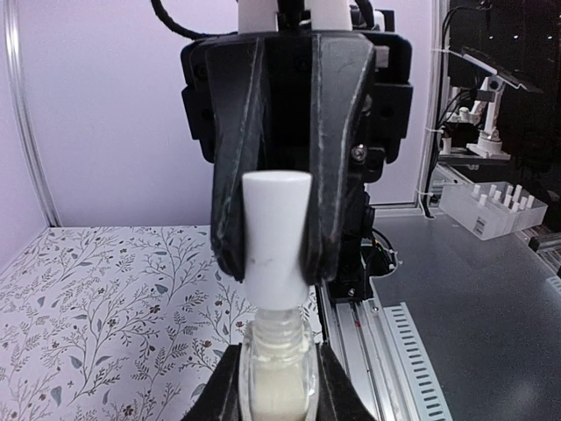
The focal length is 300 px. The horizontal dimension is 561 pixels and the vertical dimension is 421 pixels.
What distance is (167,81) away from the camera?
572 mm

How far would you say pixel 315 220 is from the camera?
0.203 feet

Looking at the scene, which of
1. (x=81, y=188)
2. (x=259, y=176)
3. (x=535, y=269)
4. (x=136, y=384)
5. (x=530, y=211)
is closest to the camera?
(x=259, y=176)

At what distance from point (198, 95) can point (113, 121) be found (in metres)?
0.614

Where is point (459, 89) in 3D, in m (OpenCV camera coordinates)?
(0.415, -0.265, 0.560)

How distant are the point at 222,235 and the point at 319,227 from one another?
0.068 feet

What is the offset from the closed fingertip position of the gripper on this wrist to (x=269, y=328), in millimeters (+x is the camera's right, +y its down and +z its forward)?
(-2, -21, -23)

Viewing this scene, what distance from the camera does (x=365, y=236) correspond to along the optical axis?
1.457 ft

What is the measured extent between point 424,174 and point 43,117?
98.1cm

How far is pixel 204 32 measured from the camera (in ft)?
1.730

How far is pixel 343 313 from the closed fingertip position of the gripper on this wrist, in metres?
0.351

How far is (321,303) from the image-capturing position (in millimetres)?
450

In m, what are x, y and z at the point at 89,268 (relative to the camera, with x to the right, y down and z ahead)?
(-0.381, 0.126, 0.516)

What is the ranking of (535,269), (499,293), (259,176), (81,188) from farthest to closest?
(81,188), (535,269), (499,293), (259,176)

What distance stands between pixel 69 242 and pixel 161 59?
1.566 ft

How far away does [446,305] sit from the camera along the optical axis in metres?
0.405

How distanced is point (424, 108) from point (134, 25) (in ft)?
2.186

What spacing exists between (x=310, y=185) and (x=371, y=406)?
329 mm

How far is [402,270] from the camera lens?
492 millimetres

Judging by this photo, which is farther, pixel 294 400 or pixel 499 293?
pixel 499 293

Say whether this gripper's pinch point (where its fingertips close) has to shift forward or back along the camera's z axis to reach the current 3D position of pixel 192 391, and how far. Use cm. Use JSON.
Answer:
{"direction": "forward", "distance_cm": 21.1}

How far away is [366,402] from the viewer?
28.3 cm

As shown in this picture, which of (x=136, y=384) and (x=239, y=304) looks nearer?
(x=136, y=384)

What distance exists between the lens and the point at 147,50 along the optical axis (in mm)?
538

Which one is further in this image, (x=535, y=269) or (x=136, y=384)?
(x=535, y=269)

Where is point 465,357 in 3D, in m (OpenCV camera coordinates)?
(0.254, 0.205, 0.315)

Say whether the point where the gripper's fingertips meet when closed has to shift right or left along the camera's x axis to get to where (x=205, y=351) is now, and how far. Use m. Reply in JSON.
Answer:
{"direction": "left", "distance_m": 0.097}
